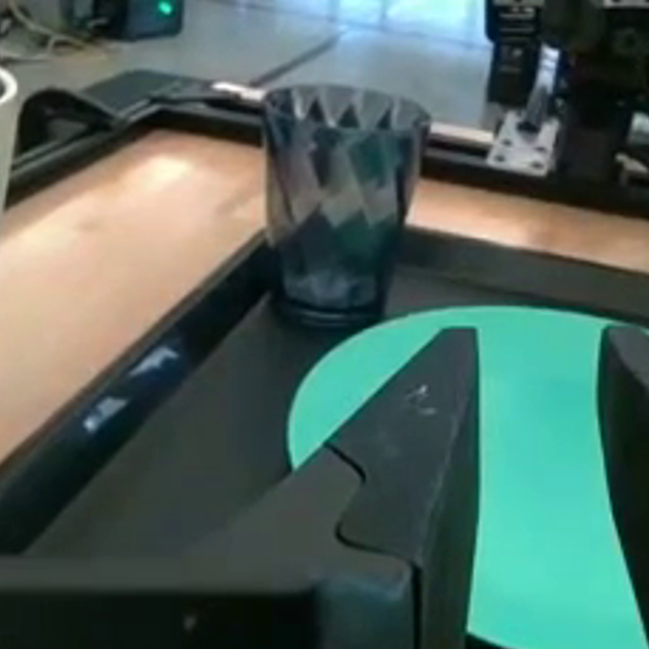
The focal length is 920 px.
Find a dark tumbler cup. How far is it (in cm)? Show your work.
Position in the image: (344, 131)
Edge pixels: (267, 205), (409, 205)
Apparent size = 409 - 267 = 142 px
Actual size ≈ 7.5 cm
Distance from the camera = focal length * actual size / apparent size = 920 * 7.5 / 142 = 48.6 cm
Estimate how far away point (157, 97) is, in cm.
78.6
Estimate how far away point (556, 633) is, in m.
0.299
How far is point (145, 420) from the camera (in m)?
0.387
